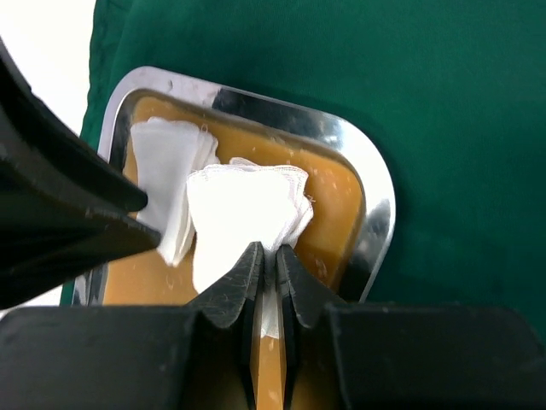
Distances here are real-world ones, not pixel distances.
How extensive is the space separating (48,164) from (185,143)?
0.062 m

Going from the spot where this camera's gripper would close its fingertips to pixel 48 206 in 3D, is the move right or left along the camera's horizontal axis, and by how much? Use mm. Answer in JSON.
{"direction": "left", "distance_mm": 80}

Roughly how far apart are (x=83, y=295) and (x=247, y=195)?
0.172 metres

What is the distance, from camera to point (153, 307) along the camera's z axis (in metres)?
0.034

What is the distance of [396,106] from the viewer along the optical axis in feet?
0.423

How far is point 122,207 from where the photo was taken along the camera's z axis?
19.2 centimetres

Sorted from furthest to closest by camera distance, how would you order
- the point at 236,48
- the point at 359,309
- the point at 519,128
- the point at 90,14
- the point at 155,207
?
the point at 90,14
the point at 155,207
the point at 236,48
the point at 519,128
the point at 359,309

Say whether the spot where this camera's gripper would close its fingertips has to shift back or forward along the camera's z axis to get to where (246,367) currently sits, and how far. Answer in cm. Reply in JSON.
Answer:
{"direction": "back", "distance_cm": 7.7}

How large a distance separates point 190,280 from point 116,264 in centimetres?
7.2

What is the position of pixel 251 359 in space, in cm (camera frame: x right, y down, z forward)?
(-0.5, 3.7, 7.9)

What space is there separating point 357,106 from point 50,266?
0.149m

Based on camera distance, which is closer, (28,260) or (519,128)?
(519,128)

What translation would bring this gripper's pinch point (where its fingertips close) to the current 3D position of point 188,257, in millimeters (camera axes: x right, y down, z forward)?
(-45, 12, 45)

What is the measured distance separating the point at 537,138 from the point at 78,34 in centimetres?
29.0

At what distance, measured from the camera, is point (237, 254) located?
152mm

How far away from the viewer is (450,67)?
11.8cm

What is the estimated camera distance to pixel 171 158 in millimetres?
174

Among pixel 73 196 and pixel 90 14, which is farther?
pixel 90 14

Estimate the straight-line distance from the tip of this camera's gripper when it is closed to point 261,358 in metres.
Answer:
0.064

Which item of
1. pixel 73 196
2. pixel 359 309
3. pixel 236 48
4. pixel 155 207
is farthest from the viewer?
pixel 155 207

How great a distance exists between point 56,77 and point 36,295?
8.08 inches

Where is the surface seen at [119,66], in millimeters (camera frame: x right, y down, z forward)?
(-95, -86, 209)

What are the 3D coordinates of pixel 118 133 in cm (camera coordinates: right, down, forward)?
(-9.6, -4.4, 21.1)

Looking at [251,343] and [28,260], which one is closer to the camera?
[251,343]

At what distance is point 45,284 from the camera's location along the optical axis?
0.147 metres

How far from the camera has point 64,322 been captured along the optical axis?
0.033m

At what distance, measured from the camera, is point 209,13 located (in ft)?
0.566
